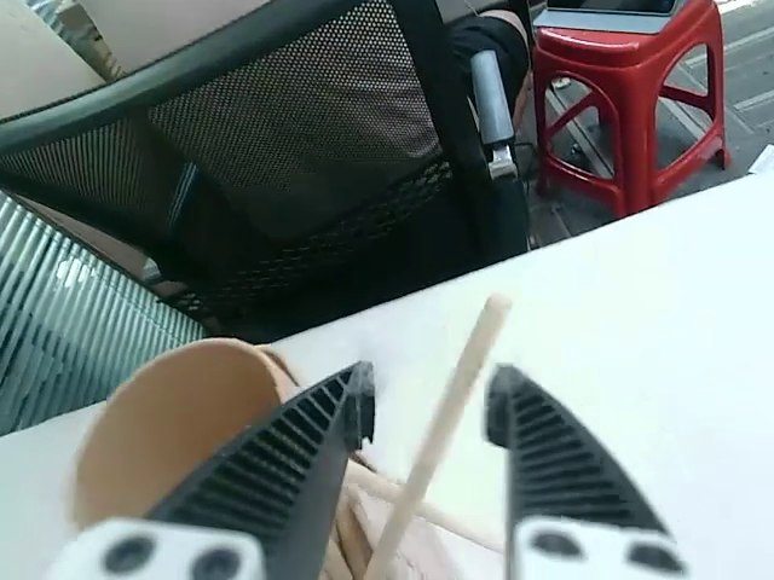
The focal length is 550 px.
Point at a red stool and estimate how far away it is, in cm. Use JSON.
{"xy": [624, 67], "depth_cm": 81.5}
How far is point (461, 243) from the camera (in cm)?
60.5
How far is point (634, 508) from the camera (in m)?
0.086
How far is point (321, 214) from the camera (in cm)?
55.9
